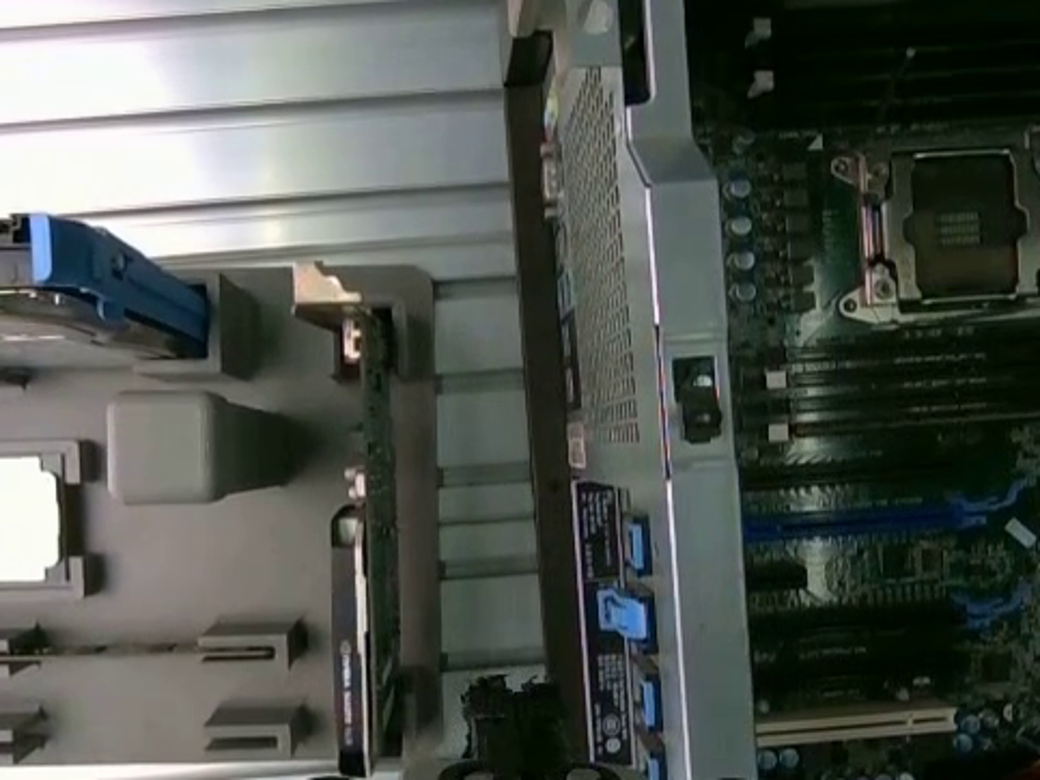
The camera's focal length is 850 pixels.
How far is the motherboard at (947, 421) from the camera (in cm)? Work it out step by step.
Physical size ≈ 30.0 cm
Opposite edges: (922, 25), (969, 764)
Apparent size = √((969 − 922)² + (764 − 25)²) = 740 px
Depth = focal length × physical size / apparent size = 850 × 30.0 / 740 = 34.5 cm
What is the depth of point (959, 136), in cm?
33.9
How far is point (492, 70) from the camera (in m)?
0.356
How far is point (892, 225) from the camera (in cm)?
33.8
